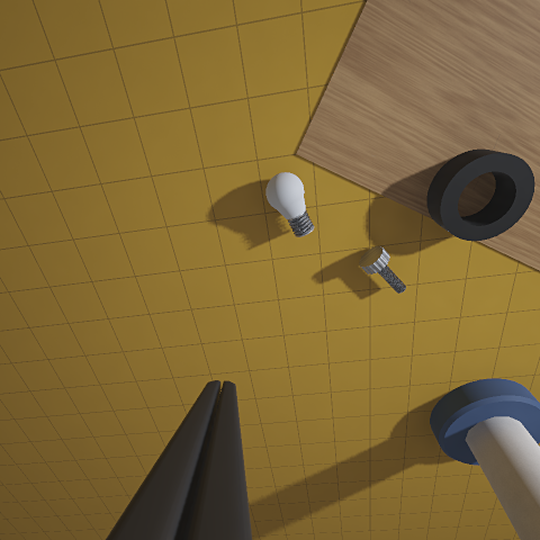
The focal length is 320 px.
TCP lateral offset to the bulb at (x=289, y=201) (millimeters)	24 to the right
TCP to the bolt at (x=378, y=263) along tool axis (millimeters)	112
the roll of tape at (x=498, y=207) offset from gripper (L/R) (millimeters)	153 to the right
